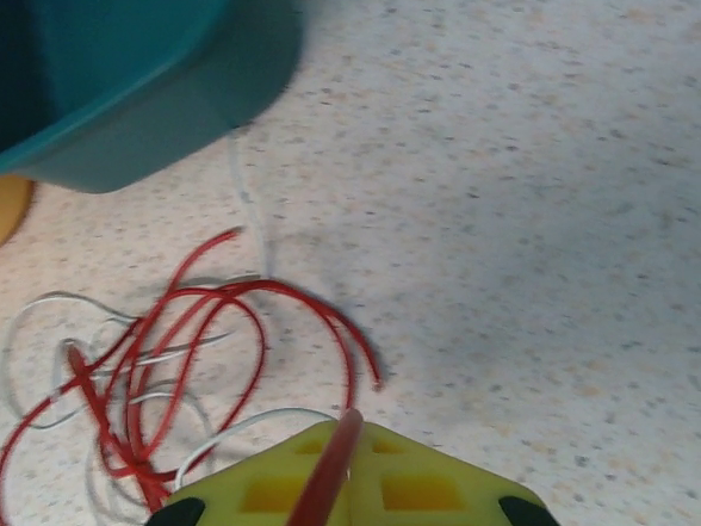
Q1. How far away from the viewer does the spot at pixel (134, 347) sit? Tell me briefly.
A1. Maybe 209 mm.

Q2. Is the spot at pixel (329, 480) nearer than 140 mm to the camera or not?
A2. yes

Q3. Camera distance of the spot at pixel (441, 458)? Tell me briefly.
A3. Estimated at 74 mm.

